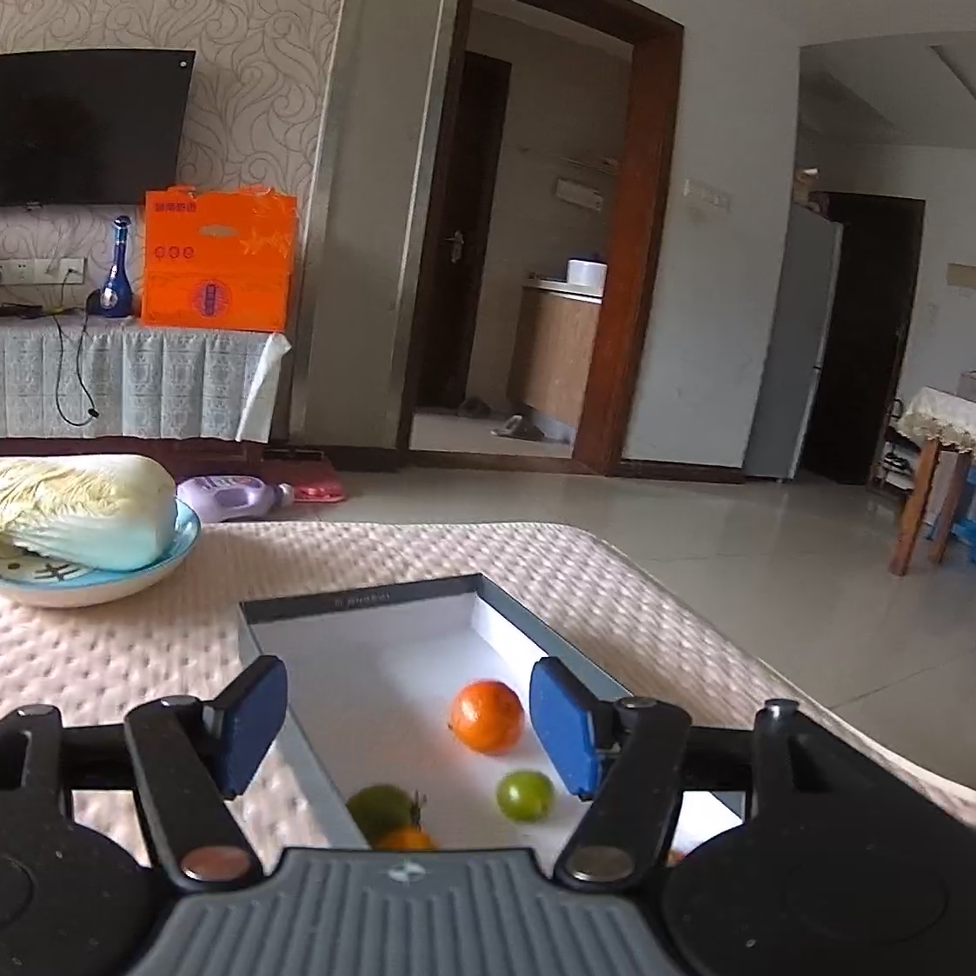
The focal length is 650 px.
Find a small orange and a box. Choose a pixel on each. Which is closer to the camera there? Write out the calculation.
Small orange: at (486, 709), depth ≈ 31.9 cm
Box: at (220, 250), depth ≈ 156.8 cm
Compare the depths: 31.9 < 156.8
Closer to the camera: small orange
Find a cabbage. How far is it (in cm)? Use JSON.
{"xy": [104, 513], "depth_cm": 42.1}
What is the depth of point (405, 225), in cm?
208.5
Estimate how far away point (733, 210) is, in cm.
243.8
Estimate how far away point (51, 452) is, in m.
1.629
